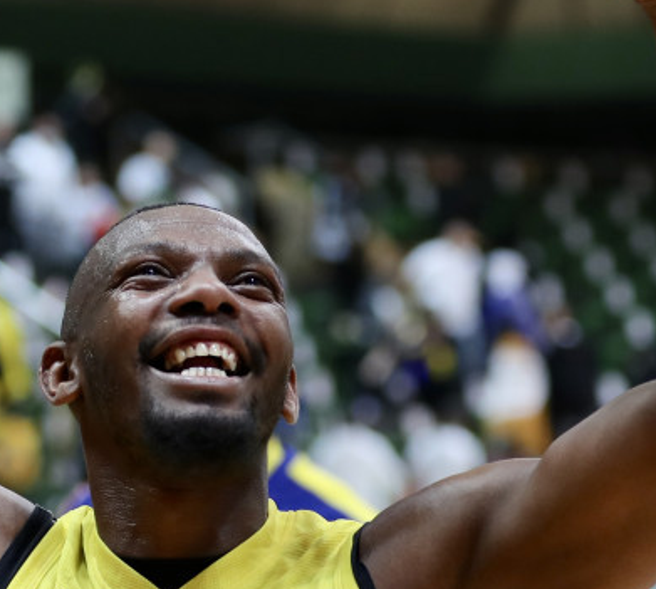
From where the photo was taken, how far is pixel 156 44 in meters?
22.5

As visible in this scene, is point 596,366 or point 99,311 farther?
point 596,366

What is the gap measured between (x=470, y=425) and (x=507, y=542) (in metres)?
13.6

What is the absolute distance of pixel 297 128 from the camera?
23.3 m

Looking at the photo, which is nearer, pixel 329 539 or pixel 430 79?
pixel 329 539

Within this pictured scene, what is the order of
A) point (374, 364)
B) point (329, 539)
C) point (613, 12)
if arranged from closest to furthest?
point (329, 539)
point (374, 364)
point (613, 12)

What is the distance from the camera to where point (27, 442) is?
36.6 ft

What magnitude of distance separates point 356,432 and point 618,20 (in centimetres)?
1138

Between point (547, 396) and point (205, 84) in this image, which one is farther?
point (205, 84)

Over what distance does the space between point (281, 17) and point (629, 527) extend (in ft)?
70.6

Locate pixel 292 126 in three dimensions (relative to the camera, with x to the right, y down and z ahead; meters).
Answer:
(-0.38, -1.83, 23.15)

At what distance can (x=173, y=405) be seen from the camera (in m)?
2.27

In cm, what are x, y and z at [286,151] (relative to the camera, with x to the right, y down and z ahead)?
(-39, -133, 1973)

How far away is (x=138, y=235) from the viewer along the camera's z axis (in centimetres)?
241

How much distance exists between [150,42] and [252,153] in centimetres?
294

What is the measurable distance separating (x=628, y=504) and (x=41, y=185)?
45.7ft

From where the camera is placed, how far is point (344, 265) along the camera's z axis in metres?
17.8

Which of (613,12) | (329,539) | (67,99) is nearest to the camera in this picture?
(329,539)

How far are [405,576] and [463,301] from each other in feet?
48.4

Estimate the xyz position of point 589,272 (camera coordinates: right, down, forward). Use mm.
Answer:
(2464, -207, 20121)

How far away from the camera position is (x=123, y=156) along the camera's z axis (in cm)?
1976

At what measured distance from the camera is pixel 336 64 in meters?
23.3

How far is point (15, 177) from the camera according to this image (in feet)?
52.2
